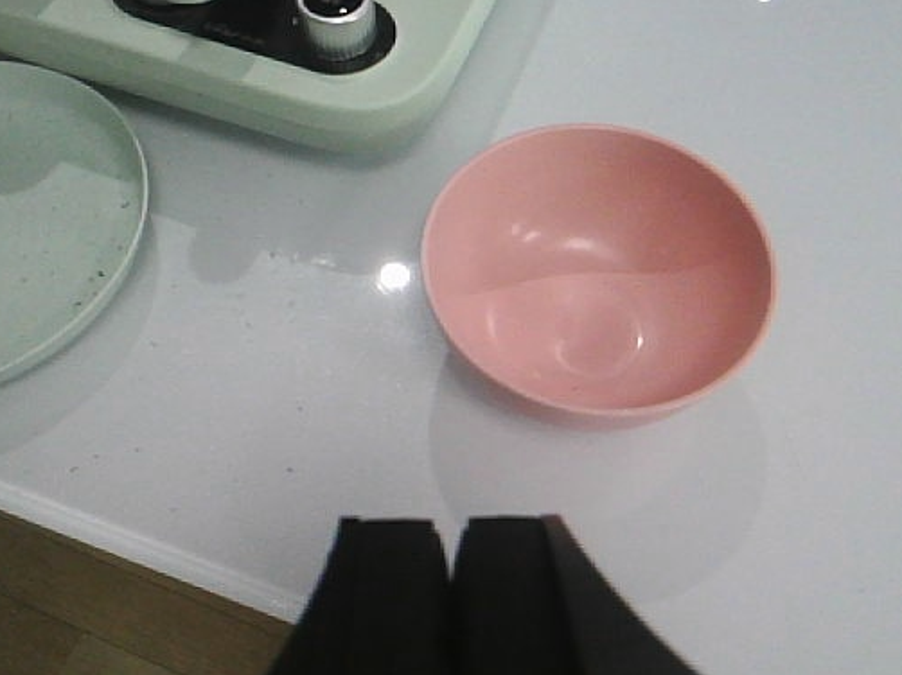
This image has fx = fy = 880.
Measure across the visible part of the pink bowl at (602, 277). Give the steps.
Physical size ≈ 13.2 cm
Opposite edges: (440, 192), (753, 348)
Apparent size = √((753 - 440)² + (348 - 192)²) = 350 px
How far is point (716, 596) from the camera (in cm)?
33.0
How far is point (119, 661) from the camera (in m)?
1.053
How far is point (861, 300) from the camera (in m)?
0.395
